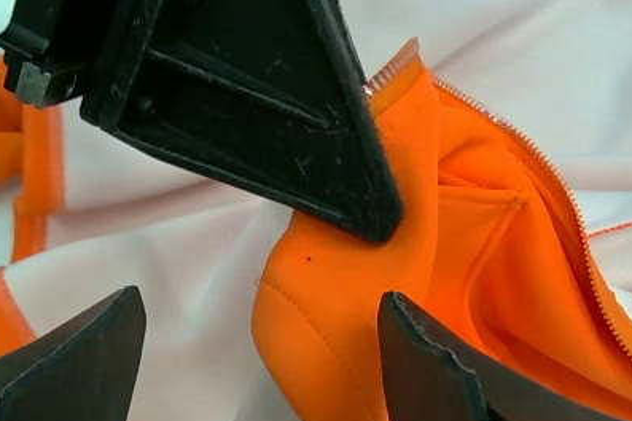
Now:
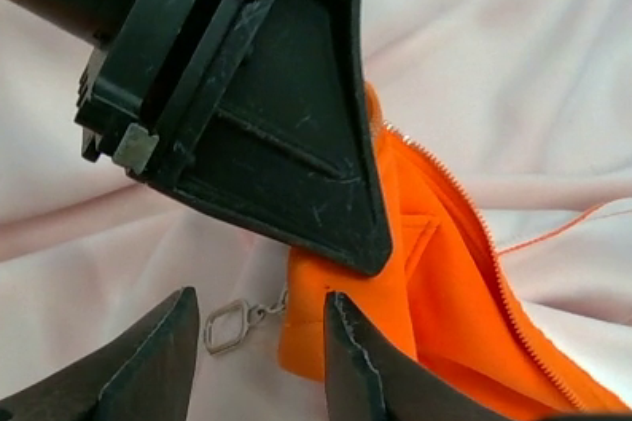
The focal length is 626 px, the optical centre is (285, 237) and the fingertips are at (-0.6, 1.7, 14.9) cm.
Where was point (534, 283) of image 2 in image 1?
out of view
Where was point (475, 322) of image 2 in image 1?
[559, 310]
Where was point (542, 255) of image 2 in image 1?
out of view
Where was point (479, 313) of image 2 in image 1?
[566, 303]
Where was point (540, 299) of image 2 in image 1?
out of view
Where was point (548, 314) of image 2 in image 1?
out of view
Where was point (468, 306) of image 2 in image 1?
[554, 296]
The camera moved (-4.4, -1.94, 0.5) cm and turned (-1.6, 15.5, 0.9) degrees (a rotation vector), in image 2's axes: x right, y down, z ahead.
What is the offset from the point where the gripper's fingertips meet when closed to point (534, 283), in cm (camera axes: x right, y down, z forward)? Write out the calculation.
In image 1: out of view, so can't triangulate
Estimated depth ≈ 31.6 cm
Right of the camera = (x − centre x) × depth / focal length = (534 − 285) × 31.6 / 626 = 12.6 cm
Down from the camera = (y − centre y) × depth / focal length = (283 − 237) × 31.6 / 626 = 2.3 cm
From the fingertips = (right, down, depth) − fingertips = (12.6, 2.3, 31.6) − (-0.6, 1.7, 14.9) = (13.2, 0.6, 16.7) cm
Would the fingertips close on that exact spot? no
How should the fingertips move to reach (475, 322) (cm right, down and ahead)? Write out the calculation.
In image 1: (559, 310)
Lens distortion: small
Without the rotation = (559, 310) rotated by (1.6, -15.5, -0.9) degrees = (375, 285)
Shift in x = 375 − 475 = -100 px
Pixels from centre = 375 − 285 = 90 px
Depth = (focal length × move right − pixels from centre × move ahead) / shift = (626 × (-4.4) − 90 × 0.5) / (-100) = (-2754.4 − 45) / (-100) = -2799.4 / (-100) = 28.0 cm
Right of the camera = (x − centre x) × depth / focal length = (475 − 285) × 28.0 / 626 = 8.5 cm
Down from the camera = (y − centre y) × depth / focal length = (322 − 237) × 28.0 / 626 = 3.8 cm
From the fingertips = (right, down, depth) − fingertips = (8.5, 3.8, 28.0) − (-0.6, 1.7, 14.9) = (9.1, 2.1, 13.1) cm
Would the fingertips close on that exact spot? no
